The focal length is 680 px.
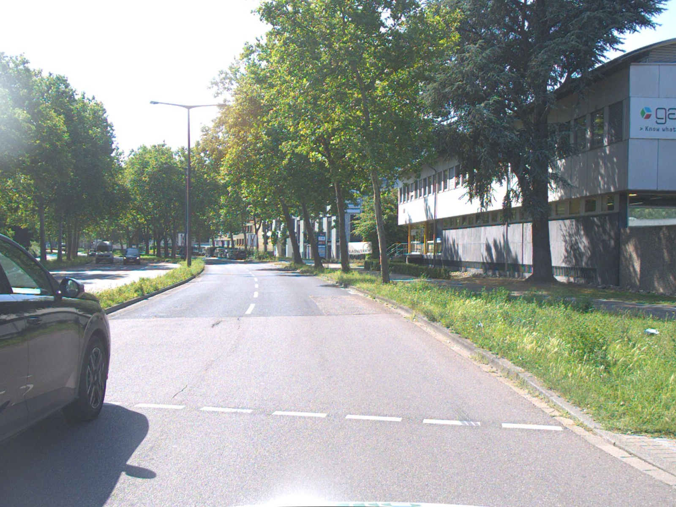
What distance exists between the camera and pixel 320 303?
18857 millimetres

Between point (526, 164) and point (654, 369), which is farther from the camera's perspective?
point (526, 164)

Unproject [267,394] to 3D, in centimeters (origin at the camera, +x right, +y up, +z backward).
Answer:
(-74, -141, -718)

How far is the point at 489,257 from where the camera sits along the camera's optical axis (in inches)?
1710

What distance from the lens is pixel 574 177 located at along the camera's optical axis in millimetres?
31039

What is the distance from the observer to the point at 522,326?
10285 millimetres

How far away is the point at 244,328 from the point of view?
1287cm

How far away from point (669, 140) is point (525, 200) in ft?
20.3

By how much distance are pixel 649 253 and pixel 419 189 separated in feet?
112

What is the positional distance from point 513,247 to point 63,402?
36298mm

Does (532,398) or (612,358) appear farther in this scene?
(612,358)

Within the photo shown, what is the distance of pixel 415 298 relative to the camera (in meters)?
16.7

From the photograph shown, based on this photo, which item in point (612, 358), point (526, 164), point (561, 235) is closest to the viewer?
point (612, 358)

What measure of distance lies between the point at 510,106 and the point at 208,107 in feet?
84.3

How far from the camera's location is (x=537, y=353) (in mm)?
8296

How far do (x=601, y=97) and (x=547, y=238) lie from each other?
6079mm

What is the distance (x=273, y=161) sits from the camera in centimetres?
5100

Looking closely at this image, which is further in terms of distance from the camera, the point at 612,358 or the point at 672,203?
the point at 672,203

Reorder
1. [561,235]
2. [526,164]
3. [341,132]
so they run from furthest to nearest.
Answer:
[561,235] → [341,132] → [526,164]

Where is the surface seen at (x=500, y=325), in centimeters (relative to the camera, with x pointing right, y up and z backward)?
(254, -108, -1066)

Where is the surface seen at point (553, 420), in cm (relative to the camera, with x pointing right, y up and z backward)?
(192, -142, -611)

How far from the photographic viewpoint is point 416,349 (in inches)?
397

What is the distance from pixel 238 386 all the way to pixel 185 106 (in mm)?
42568
